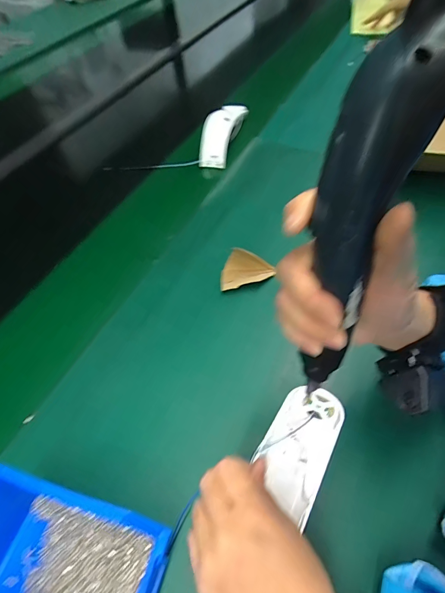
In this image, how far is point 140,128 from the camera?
5.872 ft

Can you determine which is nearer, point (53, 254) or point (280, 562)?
point (280, 562)

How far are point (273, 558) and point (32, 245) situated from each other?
2032mm

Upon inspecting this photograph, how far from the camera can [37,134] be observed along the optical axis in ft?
5.332

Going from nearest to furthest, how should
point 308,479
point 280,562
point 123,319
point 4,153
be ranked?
point 280,562 → point 308,479 → point 123,319 → point 4,153

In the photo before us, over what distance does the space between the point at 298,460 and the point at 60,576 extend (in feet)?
0.677

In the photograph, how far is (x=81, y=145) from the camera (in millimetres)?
2038

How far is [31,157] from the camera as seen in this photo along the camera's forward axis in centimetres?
166.5

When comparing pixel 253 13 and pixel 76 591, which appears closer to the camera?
pixel 76 591

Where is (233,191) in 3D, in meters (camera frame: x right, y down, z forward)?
(0.016, -0.162, 0.528)

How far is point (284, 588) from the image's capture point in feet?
0.608

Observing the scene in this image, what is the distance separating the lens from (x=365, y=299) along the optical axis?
0.645 feet

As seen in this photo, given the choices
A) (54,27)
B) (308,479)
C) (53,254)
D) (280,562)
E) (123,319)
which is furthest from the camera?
(53,254)

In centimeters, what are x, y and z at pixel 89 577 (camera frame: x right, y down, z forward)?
(-10.0, 21.2, 25.7)

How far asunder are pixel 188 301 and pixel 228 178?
0.207 meters

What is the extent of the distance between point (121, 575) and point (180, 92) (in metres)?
1.531

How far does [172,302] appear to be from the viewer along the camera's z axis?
17.45 inches

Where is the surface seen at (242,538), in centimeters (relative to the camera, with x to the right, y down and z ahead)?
(1.2, 14.0, 19.7)

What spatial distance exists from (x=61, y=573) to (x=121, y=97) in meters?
1.844

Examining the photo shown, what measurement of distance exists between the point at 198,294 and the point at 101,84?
1.412 m

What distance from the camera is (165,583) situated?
0.274 metres

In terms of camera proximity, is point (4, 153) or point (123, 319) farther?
point (4, 153)

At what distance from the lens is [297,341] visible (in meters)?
0.211
